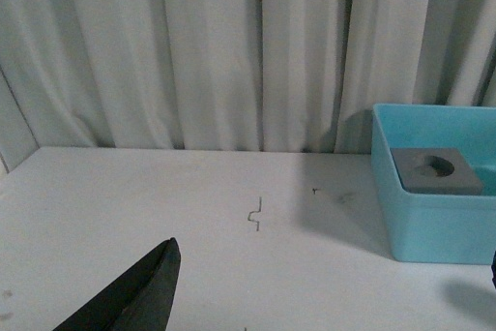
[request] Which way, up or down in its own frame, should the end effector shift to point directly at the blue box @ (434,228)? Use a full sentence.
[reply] For pointing at the blue box @ (434,228), the required vertical shift in the tool frame is down.
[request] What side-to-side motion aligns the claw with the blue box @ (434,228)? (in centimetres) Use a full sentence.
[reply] Compared with the fingertips, the blue box sits off to the side by 14.1 cm right.
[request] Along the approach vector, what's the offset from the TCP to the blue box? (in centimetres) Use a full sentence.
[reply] The forward offset of the blue box from the gripper's fingertips along the tool axis is 24.0 cm.
